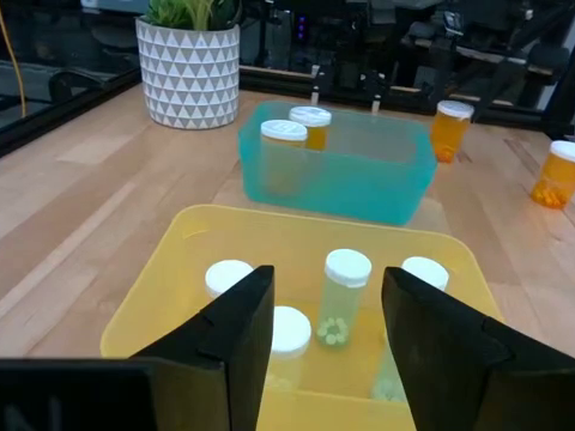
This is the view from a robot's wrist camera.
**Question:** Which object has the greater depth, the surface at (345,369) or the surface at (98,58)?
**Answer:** the surface at (98,58)

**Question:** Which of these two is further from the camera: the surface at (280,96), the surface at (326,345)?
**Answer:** the surface at (280,96)

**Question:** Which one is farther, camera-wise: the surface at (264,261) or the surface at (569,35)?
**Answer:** the surface at (569,35)

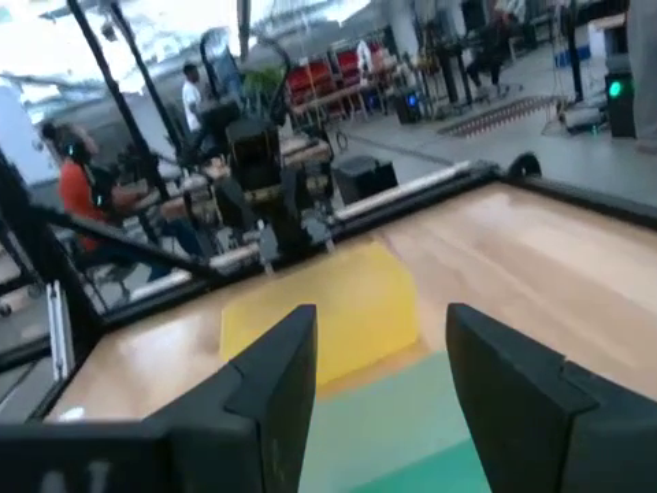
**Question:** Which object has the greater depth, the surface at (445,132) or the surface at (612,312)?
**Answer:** the surface at (445,132)

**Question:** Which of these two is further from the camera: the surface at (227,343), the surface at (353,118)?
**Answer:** the surface at (353,118)

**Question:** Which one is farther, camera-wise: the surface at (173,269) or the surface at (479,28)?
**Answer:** the surface at (479,28)

